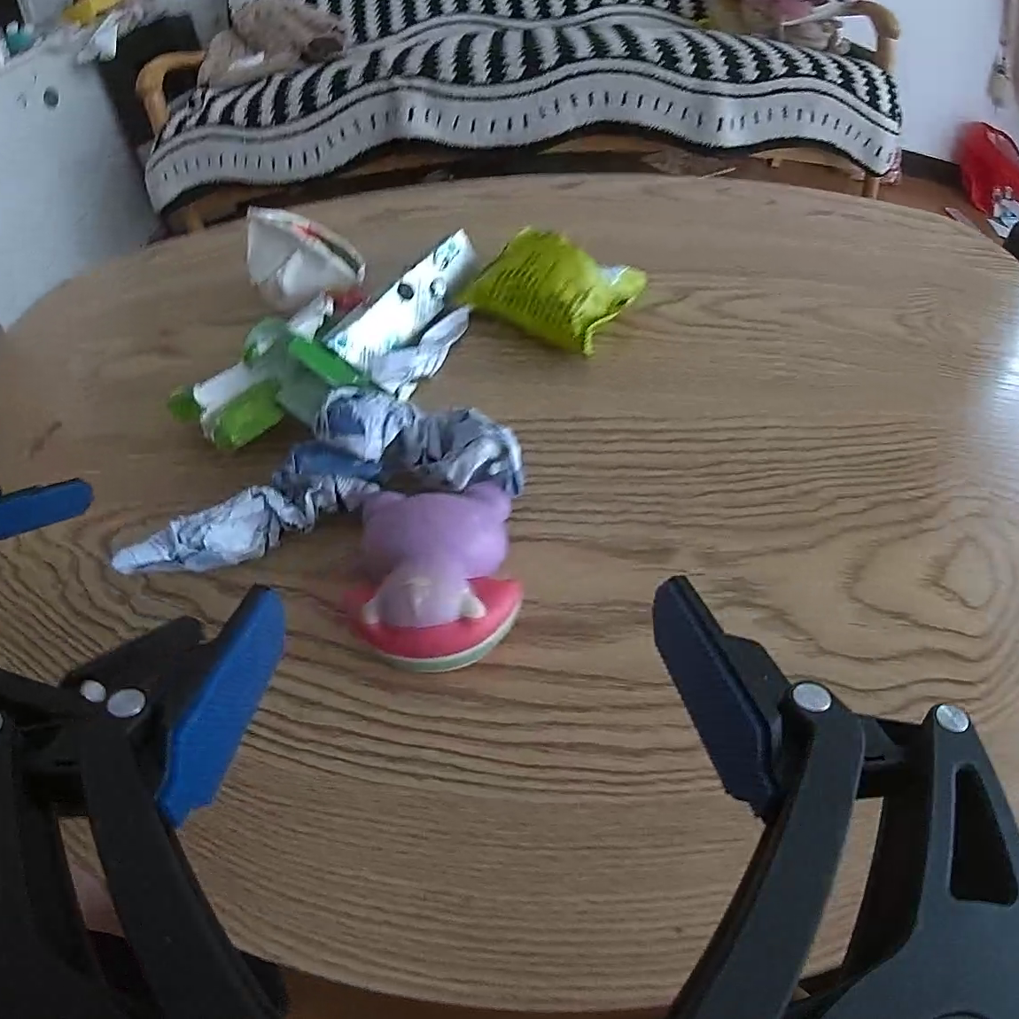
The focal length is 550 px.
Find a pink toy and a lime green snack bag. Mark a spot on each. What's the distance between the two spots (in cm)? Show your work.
Pink toy: at (431, 612), depth: about 16.7 cm
Lime green snack bag: at (545, 284), depth: about 27.7 cm
Offset across the image: about 14.8 cm
Depth offset = 27.7 - 16.7 = 11.0 cm
Total distance = sqrt(offset across the image^2 + depth offset^2) = sqrt(14.8^2 + 11.0^2) = 18.4 cm
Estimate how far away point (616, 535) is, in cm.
21.7
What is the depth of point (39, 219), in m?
1.025
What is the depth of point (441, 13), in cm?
108.5
